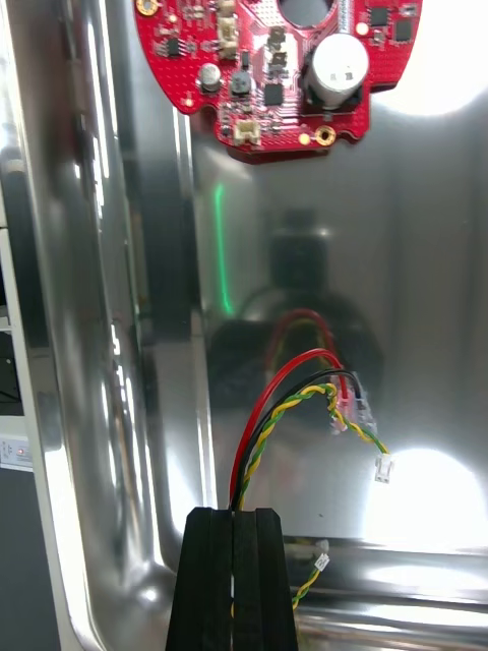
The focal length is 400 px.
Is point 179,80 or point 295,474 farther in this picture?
point 295,474

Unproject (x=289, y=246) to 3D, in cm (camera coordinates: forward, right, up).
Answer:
(14.8, 2.0, 2.9)

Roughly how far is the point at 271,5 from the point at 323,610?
0.755 ft

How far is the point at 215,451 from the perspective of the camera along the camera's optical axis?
168 mm

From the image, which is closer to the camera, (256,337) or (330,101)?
(330,101)

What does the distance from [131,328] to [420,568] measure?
154mm

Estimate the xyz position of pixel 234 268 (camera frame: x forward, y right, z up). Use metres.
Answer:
(0.152, 0.000, 0.022)

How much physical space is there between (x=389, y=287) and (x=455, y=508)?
0.09m

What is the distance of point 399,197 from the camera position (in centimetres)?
13.9

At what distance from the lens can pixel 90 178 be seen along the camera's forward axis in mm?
150

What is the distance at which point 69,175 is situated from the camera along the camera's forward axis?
0.14 meters

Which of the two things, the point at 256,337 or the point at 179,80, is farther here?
the point at 256,337

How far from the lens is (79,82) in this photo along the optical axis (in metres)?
0.14

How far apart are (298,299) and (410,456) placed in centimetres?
7.5

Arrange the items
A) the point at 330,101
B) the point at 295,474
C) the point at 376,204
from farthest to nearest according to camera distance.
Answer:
the point at 295,474 → the point at 376,204 → the point at 330,101

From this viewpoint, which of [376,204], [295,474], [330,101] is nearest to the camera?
[330,101]

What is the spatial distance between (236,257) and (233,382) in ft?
0.16

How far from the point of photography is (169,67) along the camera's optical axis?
0.417ft

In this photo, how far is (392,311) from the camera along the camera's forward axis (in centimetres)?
14.6

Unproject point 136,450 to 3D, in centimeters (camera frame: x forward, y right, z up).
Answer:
(17.1, -4.2, -5.3)

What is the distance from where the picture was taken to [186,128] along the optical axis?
0.14 m

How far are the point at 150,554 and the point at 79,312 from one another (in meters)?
0.12

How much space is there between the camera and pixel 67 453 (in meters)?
0.15
